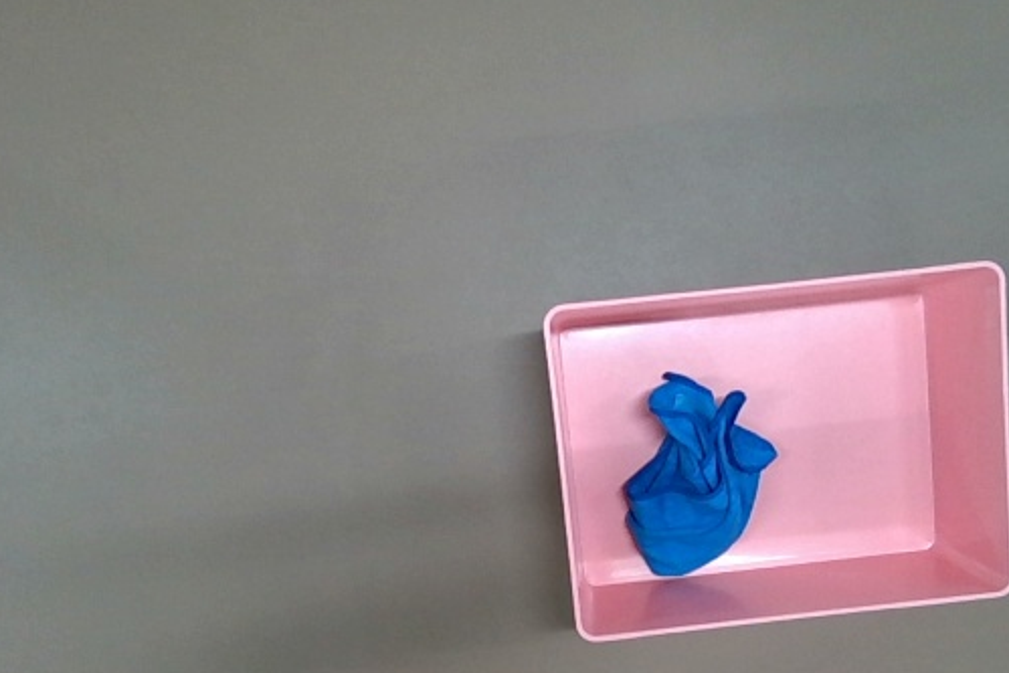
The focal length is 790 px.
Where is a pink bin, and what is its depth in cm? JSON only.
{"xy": [872, 376], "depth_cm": 64.3}
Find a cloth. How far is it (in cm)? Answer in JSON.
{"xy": [692, 496], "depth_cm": 62.4}
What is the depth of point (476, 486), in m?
0.651
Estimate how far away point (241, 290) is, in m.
0.629
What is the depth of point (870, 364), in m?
0.642
